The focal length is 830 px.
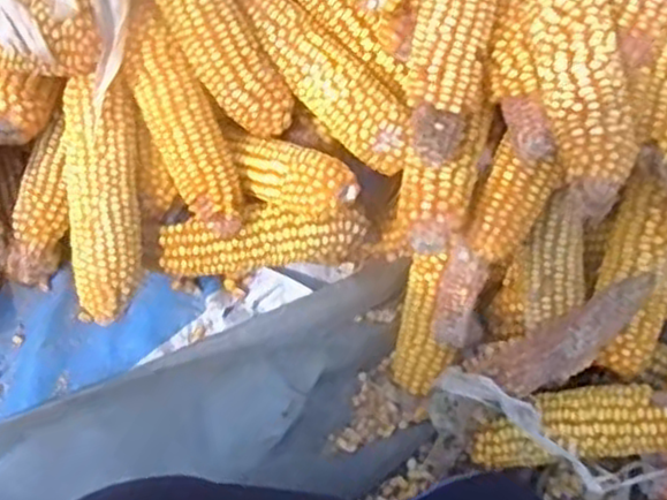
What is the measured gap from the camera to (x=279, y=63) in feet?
1.916

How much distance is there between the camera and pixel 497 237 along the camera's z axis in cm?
57.7

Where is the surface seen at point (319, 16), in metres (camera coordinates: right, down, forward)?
(-0.012, -0.166, 0.590)

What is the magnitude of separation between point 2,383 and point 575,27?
0.494 m

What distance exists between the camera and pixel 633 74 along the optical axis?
529 mm

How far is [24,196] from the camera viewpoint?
58.0 cm

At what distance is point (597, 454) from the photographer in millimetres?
607

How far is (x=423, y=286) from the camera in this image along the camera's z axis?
0.652m

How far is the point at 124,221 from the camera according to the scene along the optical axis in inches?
22.41

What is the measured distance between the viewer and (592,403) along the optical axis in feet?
1.984

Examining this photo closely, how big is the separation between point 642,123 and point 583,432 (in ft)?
0.709

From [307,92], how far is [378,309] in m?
0.195

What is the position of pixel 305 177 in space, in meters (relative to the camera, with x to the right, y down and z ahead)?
(-0.021, -0.051, 0.579)

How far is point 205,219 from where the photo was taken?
0.585 metres

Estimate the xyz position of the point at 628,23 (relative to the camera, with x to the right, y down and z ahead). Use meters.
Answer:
(0.179, -0.139, 0.526)

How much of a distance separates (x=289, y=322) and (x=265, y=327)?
0.064 ft

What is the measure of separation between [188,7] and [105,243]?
170 mm

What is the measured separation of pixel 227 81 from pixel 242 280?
0.584 ft
